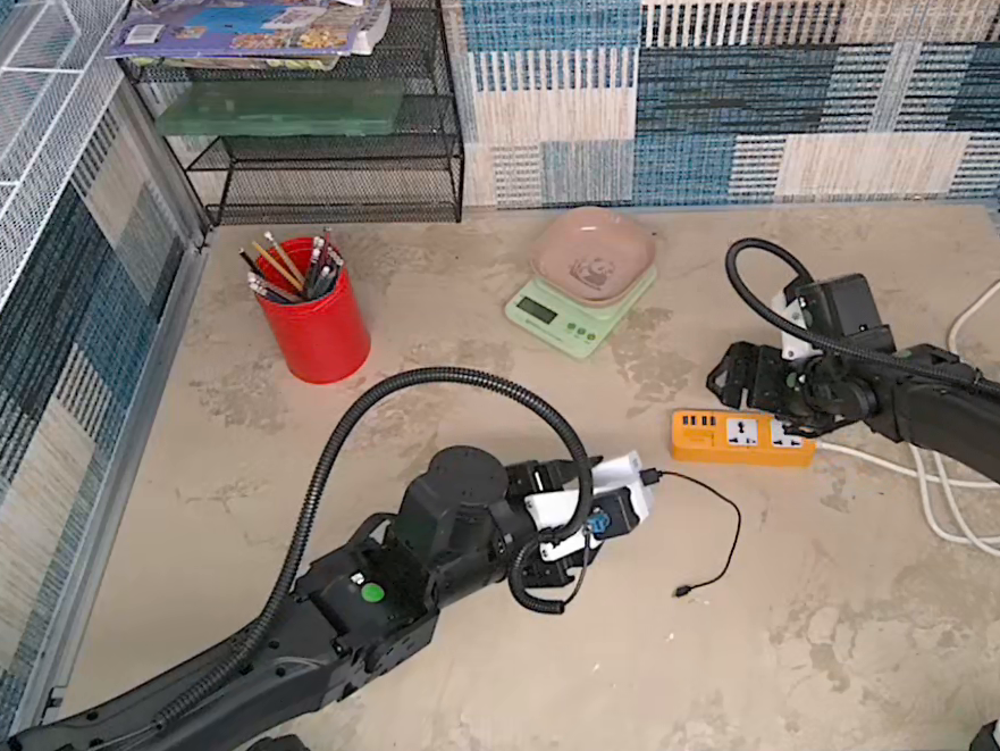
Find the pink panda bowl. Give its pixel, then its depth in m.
(593, 255), 1.124 m
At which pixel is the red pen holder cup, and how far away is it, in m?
(304, 291), 1.002 m
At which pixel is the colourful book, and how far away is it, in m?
(275, 28), 0.831 m
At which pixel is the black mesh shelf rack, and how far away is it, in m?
(333, 92), 1.073 m
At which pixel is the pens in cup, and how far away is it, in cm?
(287, 268), 99.7 cm
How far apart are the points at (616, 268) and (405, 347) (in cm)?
28.7
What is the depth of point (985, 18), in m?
1.043
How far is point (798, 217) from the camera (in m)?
1.230
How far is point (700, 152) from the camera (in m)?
1.208
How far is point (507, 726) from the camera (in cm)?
80.7
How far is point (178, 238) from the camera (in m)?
1.240
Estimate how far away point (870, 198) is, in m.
1.277
